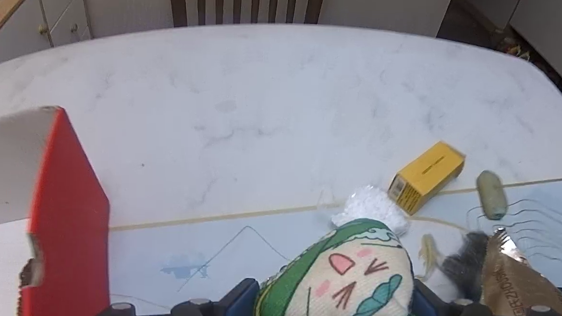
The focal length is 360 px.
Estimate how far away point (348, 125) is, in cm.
35.6
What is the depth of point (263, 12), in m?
0.947
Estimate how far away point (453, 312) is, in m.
0.106
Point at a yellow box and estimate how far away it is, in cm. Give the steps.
Pixel: (441, 164)
Edge pixels: (413, 160), (439, 190)
Span in the image = √((439 - 413)² + (190 - 160)²) = 40 px
Actual span ≈ 3.3 cm
Distance = focal length × actual span / span in the image = 360 × 3.3 / 40 = 29.7 cm
